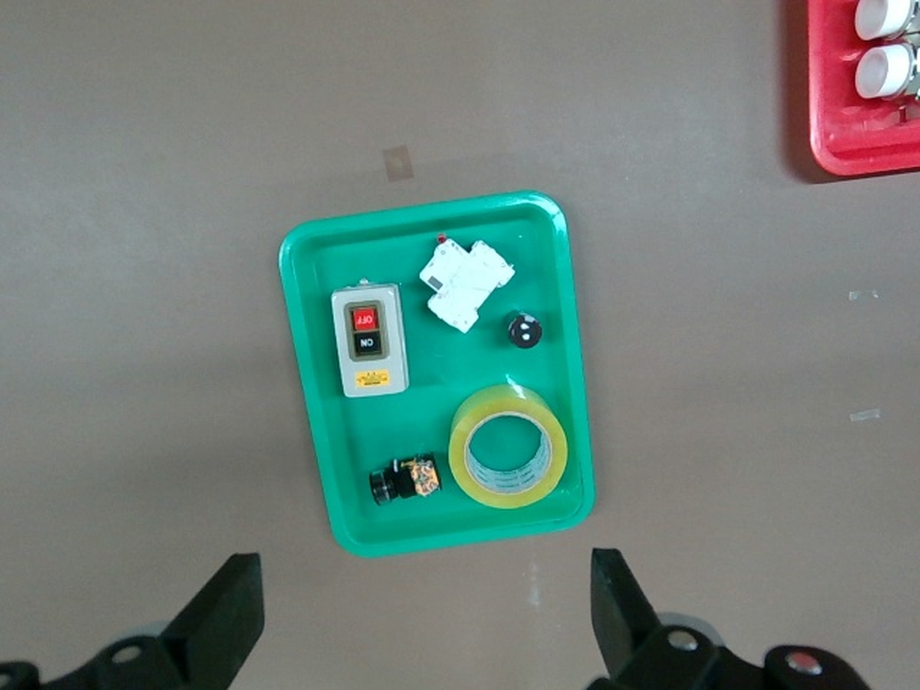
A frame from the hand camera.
Would the hand remain short of the tape @ [519, 488] following a 70 cm forward move along its axis?
(A) No (B) Yes
Answer: A
left shift needed to align gripper with the tape @ [519, 488]?
(A) Yes (B) No
Answer: B
